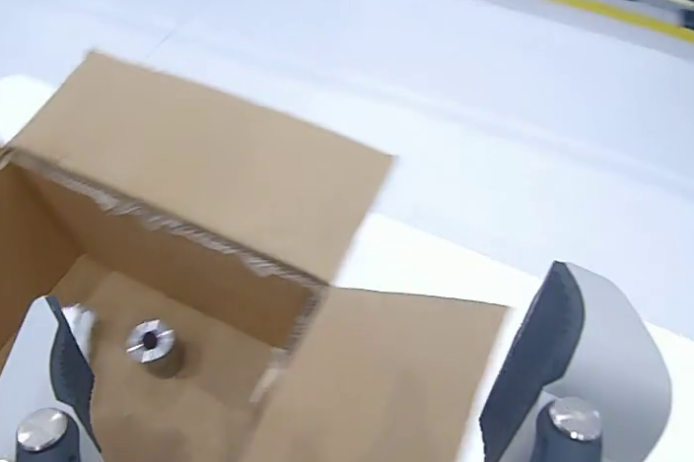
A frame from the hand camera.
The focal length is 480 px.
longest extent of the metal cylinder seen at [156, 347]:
5.5 centimetres
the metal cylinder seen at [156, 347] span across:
3.8 centimetres
